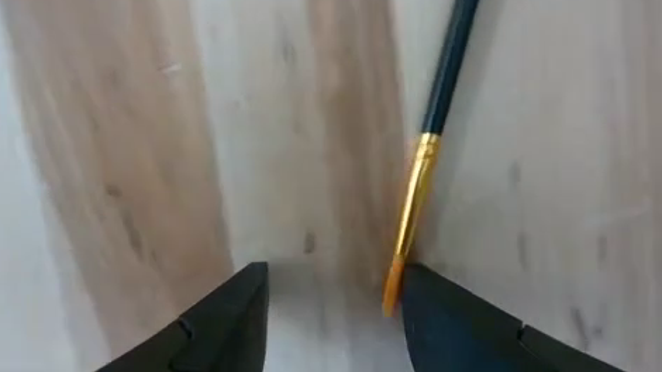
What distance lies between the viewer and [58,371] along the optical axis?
0.10 meters

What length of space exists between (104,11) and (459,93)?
71mm

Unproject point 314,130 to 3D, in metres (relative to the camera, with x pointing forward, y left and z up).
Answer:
(0.092, 0.003, 0.011)

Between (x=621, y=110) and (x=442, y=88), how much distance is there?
35 mm

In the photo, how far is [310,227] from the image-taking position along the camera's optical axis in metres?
0.10

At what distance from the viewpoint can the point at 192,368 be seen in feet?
0.19

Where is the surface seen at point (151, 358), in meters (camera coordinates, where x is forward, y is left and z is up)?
(0.060, 0.025, -0.024)

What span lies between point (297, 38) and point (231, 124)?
0.02m

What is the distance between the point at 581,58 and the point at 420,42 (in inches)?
1.20

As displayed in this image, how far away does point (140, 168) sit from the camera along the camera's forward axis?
9.2 centimetres

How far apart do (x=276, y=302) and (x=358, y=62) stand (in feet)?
0.17

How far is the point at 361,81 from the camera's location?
0.09 metres

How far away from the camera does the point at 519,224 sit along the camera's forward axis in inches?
3.76

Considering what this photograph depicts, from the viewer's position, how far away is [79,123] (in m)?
0.09

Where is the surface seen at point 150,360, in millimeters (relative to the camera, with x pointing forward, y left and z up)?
(60, 25, -24)

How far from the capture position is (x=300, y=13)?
89mm

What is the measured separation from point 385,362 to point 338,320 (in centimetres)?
1.4

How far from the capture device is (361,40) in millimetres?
90
